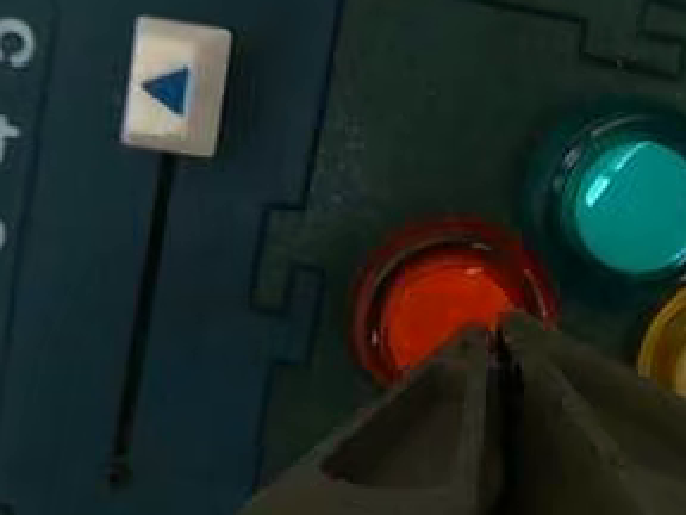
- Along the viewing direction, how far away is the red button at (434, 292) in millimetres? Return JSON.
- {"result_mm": 155}
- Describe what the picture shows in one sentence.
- A dark gripper reaches over a dark panel with round red, teal and yellow buttons and a white slider knob marked with a blue triangle.
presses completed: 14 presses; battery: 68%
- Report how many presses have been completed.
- 14 presses have been completed.
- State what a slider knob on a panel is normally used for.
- It is normally moved along its slot to adjust a setting.
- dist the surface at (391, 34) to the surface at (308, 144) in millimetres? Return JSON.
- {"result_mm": 21}
